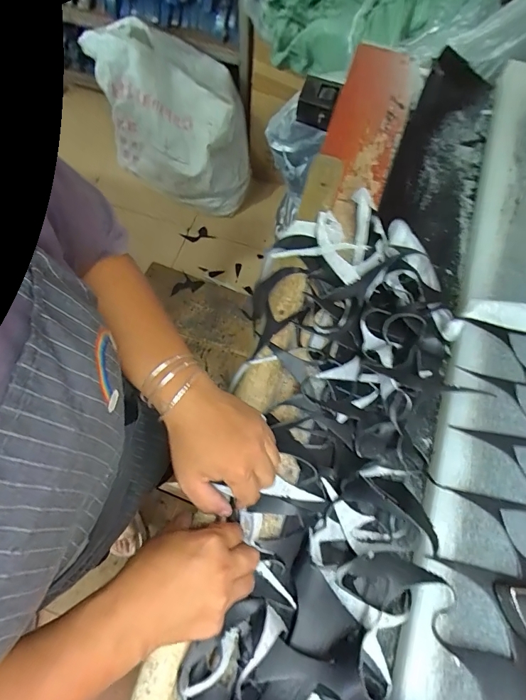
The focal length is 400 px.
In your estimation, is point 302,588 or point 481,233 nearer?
point 302,588

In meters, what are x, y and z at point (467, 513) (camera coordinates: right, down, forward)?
(0.211, 0.169, 0.410)

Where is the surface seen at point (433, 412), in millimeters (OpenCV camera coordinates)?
(210, 77, 488)

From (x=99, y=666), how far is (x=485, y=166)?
73.6 cm

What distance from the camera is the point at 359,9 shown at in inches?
35.10

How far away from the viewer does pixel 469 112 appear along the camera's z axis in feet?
2.069

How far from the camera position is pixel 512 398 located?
0.449 m

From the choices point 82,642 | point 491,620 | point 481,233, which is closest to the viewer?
point 82,642

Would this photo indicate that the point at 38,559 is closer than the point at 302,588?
Yes

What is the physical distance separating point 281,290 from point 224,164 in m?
1.225

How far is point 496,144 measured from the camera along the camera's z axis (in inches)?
23.37

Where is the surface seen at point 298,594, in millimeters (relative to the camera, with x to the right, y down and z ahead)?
(34, 232, 376)

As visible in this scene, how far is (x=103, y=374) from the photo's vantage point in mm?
272

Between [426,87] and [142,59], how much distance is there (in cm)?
98.1

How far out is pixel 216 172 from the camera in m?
1.512

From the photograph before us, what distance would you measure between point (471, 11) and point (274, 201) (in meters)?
0.912

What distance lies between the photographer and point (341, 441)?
0.448 metres

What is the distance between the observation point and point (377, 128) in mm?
633

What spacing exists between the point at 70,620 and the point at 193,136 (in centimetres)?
141.0

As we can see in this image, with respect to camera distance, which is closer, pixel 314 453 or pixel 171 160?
pixel 314 453

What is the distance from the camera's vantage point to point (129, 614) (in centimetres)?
29.1

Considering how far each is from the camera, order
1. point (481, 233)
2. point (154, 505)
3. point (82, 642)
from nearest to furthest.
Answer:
point (82, 642)
point (481, 233)
point (154, 505)

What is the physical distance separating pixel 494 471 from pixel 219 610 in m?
0.313
